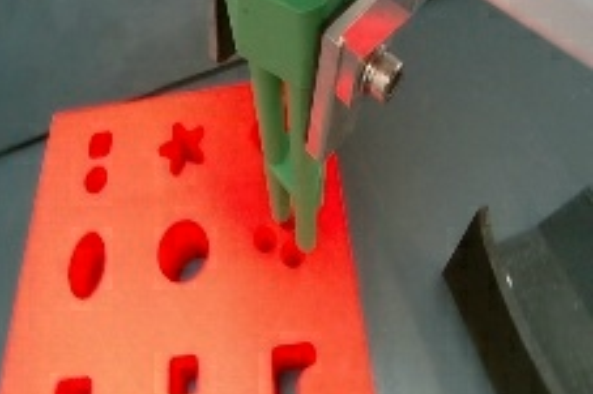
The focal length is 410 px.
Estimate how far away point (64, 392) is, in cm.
25.8
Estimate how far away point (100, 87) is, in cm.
39.7
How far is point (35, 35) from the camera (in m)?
0.380
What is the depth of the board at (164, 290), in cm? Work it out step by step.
Physical span ≈ 23.1 cm
Edge pixels: (16, 290), (356, 290)
Span in pixels = 356 − 16 = 340 px
Depth = focal length × physical span / span in pixels = 410 × 23.1 / 340 = 27.9 cm
